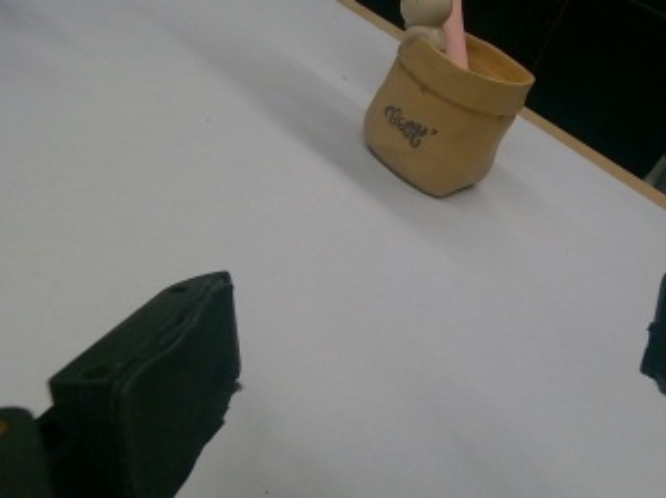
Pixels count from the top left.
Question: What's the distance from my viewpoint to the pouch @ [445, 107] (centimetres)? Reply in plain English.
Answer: The pouch @ [445, 107] appears at a camera distance of 25.5 cm.

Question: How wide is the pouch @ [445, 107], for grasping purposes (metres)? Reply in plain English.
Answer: The pouch @ [445, 107] measures 0.075 m across.

